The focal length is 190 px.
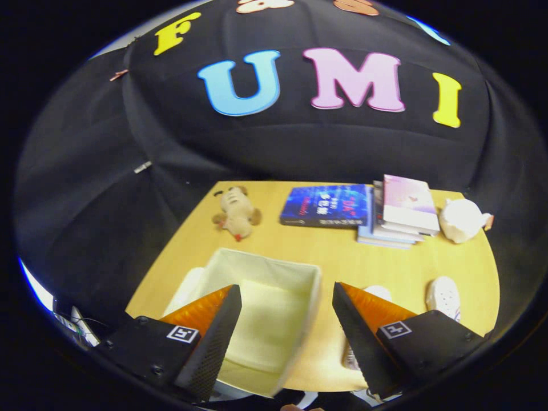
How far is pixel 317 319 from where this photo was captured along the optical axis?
32.5 cm

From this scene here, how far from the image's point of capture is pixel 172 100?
64.6 centimetres

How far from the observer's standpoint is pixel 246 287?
1.374 ft

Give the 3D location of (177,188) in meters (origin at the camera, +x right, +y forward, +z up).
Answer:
(-0.549, 0.968, 0.114)

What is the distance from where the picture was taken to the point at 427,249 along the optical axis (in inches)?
15.26

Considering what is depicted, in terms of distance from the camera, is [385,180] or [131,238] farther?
[131,238]

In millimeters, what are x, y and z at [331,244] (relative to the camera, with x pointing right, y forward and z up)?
(159, 495, -123)

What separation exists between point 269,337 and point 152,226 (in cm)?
88.2

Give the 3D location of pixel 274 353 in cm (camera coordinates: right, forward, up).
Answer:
(-0.7, 26.5, -34.3)

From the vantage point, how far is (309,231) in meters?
0.553

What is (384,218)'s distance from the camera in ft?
1.342

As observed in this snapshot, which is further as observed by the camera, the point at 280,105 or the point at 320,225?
the point at 280,105

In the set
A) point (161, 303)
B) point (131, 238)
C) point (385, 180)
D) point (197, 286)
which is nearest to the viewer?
point (197, 286)

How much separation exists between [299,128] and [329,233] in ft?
1.513

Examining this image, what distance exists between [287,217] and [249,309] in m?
0.320

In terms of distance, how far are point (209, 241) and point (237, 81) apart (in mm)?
693

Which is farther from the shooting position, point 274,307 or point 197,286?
point 274,307

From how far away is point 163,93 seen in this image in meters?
0.620

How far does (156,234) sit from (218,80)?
91.8cm

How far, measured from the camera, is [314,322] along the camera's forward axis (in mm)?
322

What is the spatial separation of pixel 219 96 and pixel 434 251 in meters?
0.977

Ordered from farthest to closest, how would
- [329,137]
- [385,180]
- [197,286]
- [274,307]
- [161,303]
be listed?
[329,137] → [385,180] → [161,303] → [274,307] → [197,286]

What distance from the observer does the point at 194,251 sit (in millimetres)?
577
